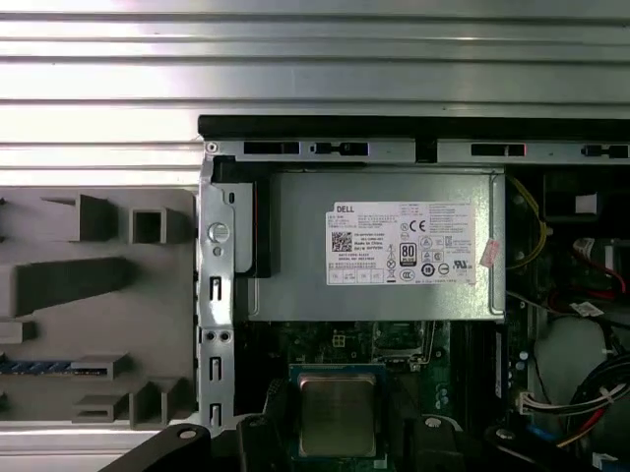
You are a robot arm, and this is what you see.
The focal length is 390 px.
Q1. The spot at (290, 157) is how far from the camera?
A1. 190 mm

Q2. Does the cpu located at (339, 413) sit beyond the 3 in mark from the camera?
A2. Yes

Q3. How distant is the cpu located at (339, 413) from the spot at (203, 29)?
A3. 355 mm

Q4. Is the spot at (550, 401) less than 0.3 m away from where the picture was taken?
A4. No

